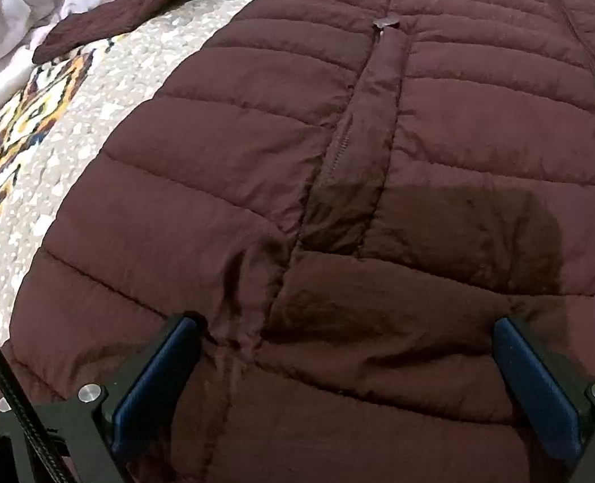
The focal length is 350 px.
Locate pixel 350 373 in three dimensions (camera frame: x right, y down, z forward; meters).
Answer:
(0.014, 0.036, 0.090)

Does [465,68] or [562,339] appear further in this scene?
[465,68]

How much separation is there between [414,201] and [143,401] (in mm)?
105

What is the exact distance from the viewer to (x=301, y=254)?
111mm

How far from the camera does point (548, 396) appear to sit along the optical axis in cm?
6.1

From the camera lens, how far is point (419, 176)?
0.120 metres

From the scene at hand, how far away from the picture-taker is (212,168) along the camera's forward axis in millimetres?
130

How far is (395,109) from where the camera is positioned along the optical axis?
0.138m

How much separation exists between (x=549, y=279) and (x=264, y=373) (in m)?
0.095

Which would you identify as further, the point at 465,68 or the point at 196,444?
the point at 465,68

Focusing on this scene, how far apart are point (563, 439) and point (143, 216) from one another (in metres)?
0.147

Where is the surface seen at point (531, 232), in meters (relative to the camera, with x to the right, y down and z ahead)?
(0.081, -0.002, 0.102)

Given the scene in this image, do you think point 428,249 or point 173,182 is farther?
point 173,182

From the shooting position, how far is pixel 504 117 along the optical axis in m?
0.126

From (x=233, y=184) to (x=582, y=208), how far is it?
134 millimetres

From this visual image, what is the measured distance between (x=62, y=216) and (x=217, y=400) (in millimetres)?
108

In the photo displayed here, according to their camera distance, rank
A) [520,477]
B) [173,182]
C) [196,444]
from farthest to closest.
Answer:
1. [173,182]
2. [196,444]
3. [520,477]

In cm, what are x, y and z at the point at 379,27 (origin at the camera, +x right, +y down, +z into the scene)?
(4.6, -12.7, 17.5)

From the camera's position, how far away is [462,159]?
0.396 feet

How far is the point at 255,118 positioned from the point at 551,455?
0.155m

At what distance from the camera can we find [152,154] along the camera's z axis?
0.137 metres

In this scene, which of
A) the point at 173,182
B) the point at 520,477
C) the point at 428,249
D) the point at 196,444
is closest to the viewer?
the point at 520,477

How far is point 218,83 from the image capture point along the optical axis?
157mm
